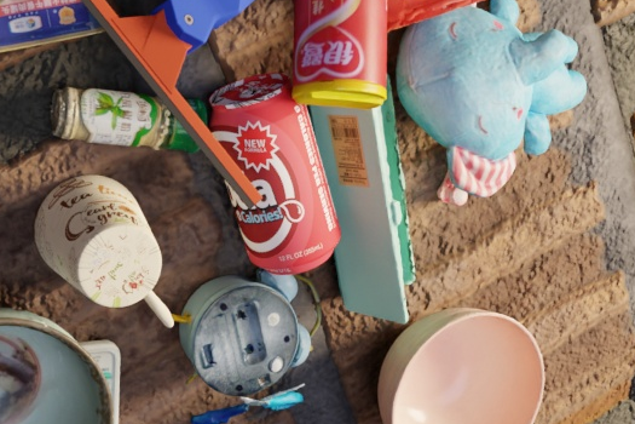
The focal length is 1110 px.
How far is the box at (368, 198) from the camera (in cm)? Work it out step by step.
Endpoints: (351, 108), (382, 319)
Actual span ≈ 16.8 cm
Apparent span = √((382 − 351)² + (319 − 108)²) = 213 px
Distance from the camera = focal length × actual span ÷ apparent span = 1110 × 16.8 ÷ 213 = 87.5 cm
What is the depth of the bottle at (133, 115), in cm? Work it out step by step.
Endpoints: (52, 130), (197, 145)
Actual span ≈ 10.6 cm
Apparent span = √((197 − 52)² + (145 − 130)²) = 146 px
Distance from the camera = focal length × actual span ÷ apparent span = 1110 × 10.6 ÷ 146 = 80.6 cm
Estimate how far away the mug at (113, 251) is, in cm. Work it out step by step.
Endpoints: (95, 175), (167, 327)
Actual span ≈ 12.1 cm
Apparent span = √((167 − 95)² + (327 − 175)²) = 168 px
Distance from the camera = focal length × actual span ÷ apparent span = 1110 × 12.1 ÷ 168 = 79.9 cm
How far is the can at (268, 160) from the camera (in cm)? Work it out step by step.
Endpoints: (247, 77), (303, 273)
Actual span ≈ 15.4 cm
Apparent span = √((303 − 247)² + (273 − 77)²) = 204 px
Distance from the camera = focal length × actual span ÷ apparent span = 1110 × 15.4 ÷ 204 = 83.8 cm
